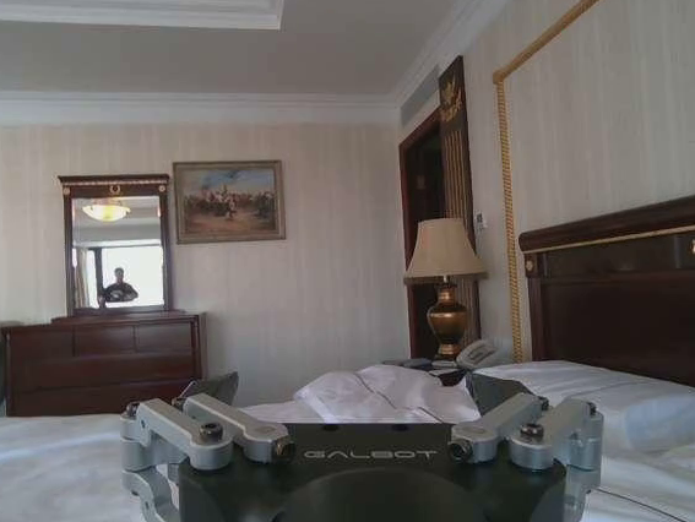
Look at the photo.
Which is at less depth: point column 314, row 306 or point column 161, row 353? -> Point column 161, row 353
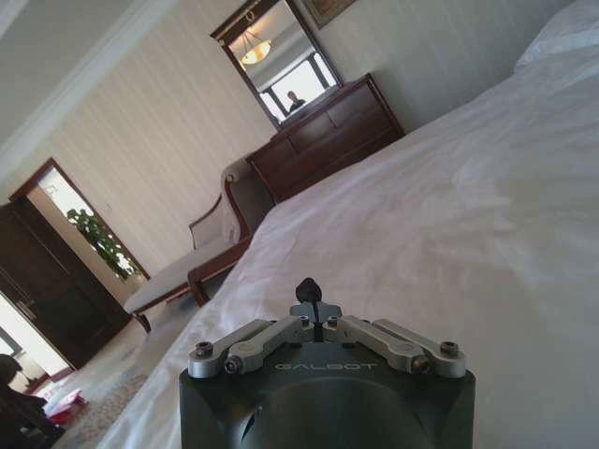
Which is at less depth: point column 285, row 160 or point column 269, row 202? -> Point column 285, row 160
